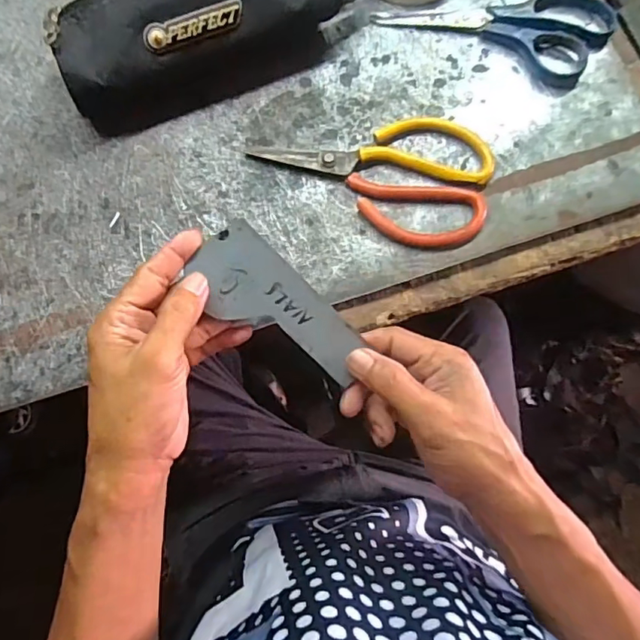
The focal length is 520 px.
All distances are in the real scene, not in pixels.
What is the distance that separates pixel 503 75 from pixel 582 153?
0.088 meters

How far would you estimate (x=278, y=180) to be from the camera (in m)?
0.406

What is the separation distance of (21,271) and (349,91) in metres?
0.297

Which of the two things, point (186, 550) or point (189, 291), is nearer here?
point (189, 291)

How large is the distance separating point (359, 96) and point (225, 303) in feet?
0.721

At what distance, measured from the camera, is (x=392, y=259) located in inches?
15.43

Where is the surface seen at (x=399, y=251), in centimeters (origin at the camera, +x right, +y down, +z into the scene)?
(5.7, -5.1, 39.4)

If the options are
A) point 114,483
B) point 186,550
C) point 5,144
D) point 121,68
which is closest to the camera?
point 114,483

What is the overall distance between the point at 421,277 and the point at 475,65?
0.183 meters

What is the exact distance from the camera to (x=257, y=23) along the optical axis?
38.0 centimetres

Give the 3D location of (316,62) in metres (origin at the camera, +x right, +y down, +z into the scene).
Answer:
(-0.005, -0.212, 0.430)

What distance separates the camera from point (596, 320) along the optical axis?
4.272 ft

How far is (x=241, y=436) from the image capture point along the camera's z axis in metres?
0.583

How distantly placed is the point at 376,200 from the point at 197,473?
363 mm

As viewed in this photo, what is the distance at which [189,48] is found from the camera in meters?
0.371

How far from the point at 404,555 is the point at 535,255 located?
238 mm

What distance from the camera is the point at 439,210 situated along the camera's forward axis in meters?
0.403

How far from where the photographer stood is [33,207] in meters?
0.393

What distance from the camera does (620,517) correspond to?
48.21 inches

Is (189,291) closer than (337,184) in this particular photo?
Yes

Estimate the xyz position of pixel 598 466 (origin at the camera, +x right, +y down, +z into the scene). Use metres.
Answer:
(0.623, 0.333, 1.246)

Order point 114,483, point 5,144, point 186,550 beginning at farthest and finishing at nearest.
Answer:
point 186,550 → point 5,144 → point 114,483

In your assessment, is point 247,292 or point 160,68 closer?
point 247,292
